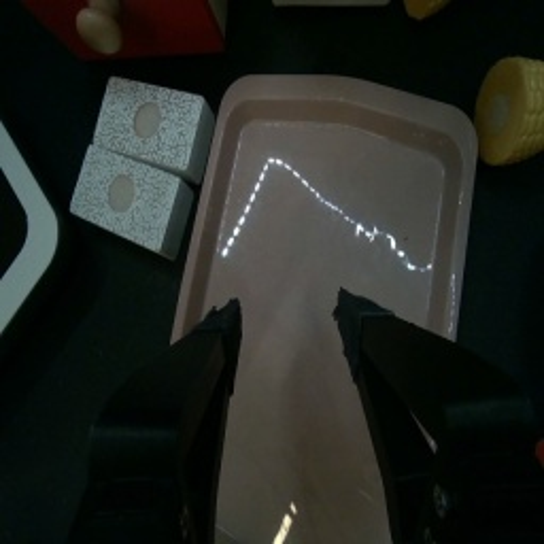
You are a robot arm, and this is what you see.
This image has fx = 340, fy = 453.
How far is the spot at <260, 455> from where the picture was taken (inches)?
8 inches

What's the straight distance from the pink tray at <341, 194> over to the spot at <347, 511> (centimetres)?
14 centimetres

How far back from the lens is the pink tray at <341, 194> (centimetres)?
21 centimetres

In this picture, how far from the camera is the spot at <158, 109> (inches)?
9 inches

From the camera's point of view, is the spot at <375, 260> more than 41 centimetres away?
No

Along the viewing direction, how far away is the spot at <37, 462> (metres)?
0.24 metres

